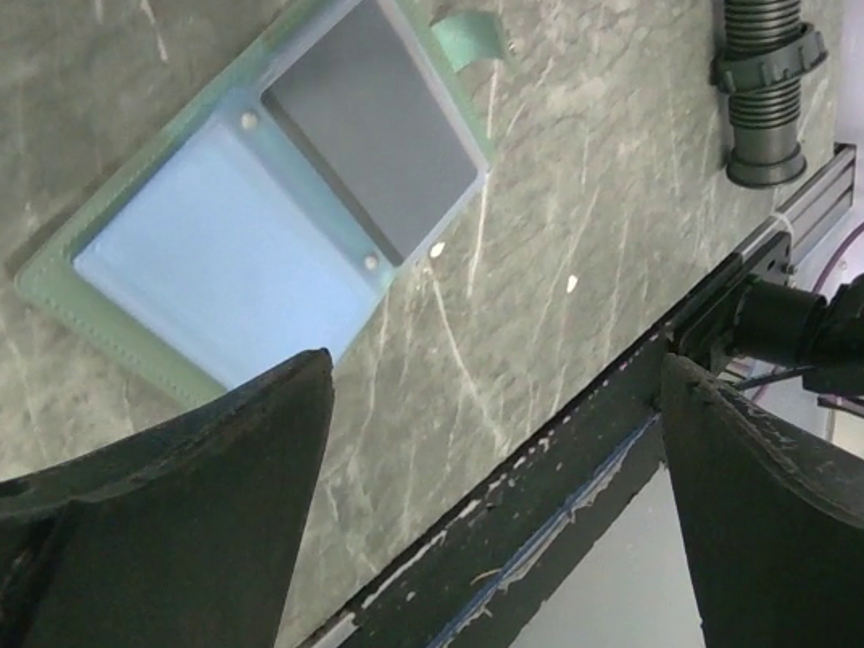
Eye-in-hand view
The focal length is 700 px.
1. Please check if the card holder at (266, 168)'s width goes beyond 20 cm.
no
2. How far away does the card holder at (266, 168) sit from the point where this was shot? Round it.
about 9 in
